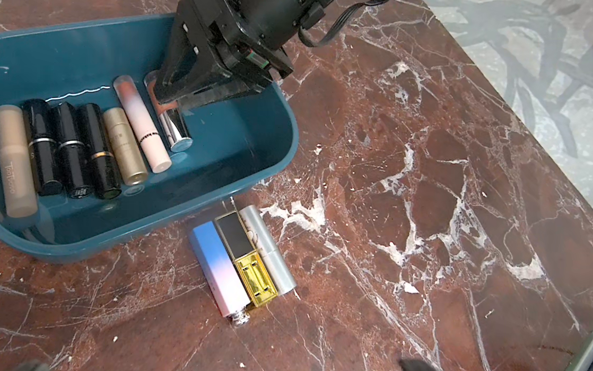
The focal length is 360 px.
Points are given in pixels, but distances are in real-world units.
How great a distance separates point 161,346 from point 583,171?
721mm

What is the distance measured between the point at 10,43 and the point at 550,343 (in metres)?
0.59

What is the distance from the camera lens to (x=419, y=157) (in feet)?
1.62

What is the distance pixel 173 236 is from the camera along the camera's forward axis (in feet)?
0.95

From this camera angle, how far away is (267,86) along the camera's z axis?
32.8 cm

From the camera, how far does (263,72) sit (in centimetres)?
29.2

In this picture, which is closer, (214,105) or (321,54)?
(214,105)

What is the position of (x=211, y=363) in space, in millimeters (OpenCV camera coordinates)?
(-65, 126, 265)

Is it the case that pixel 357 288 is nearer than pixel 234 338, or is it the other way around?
pixel 234 338

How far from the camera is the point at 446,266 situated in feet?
1.42

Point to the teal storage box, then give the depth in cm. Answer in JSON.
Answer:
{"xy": [156, 219], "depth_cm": 22.0}

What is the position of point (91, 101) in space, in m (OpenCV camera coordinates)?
(-0.186, -0.072, 0.292)

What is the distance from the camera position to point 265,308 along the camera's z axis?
30.6cm

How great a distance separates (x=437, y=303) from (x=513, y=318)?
104mm

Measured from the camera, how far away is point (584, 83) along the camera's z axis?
2.163 ft

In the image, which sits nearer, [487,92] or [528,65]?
[487,92]

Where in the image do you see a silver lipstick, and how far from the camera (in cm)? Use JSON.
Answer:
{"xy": [176, 129], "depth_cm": 30.7}

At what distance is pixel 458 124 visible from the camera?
0.57 metres

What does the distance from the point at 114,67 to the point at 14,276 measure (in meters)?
0.18
